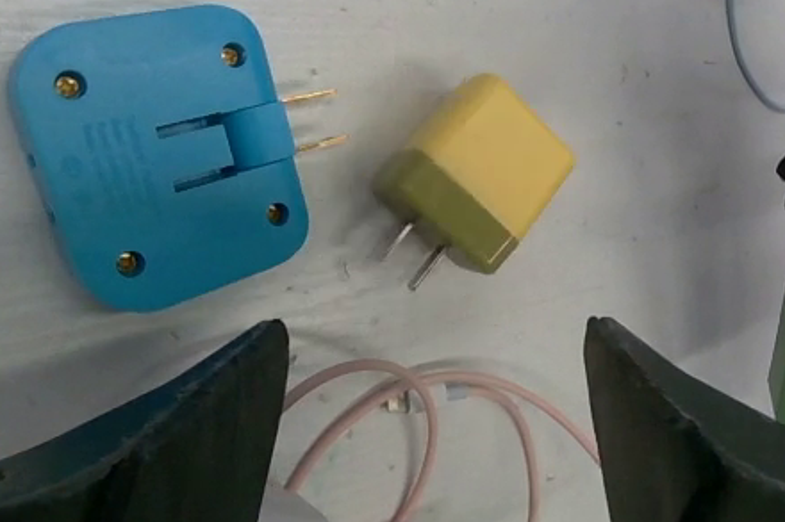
Operator: Between the blue adapter and the image centre, which has the larger pixel x-coordinate, the centre or the object?
Robot: the centre
Operator: Suppose the blue adapter and the yellow plug swapped spots. In the image, which side of the blue adapter would the yellow plug then be on: right or left?
Robot: left
